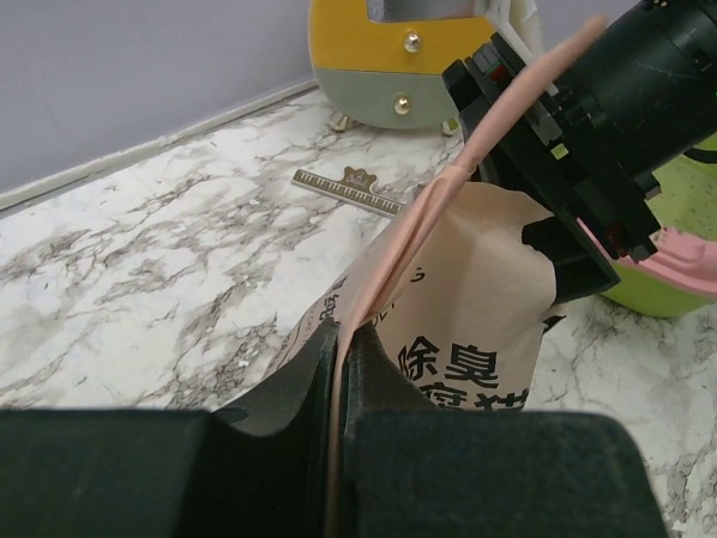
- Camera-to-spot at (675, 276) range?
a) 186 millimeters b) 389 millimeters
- b
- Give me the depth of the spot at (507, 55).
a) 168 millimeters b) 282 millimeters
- a
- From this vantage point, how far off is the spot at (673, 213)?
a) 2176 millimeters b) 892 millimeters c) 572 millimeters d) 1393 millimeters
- c
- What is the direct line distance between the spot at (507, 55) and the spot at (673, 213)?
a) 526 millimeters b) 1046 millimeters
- a
